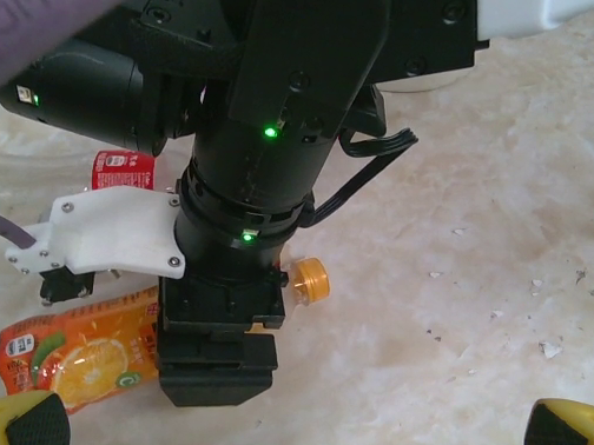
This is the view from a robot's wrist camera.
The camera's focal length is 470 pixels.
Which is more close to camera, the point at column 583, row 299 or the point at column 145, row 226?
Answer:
The point at column 145, row 226
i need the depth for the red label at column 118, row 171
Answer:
About 34.4 cm
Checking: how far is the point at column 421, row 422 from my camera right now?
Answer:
About 29.7 cm
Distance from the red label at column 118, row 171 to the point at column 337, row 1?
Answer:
About 27.1 cm
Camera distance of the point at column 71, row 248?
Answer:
About 21.9 cm
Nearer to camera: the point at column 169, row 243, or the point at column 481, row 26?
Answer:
The point at column 481, row 26
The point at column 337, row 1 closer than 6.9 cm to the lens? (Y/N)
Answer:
N
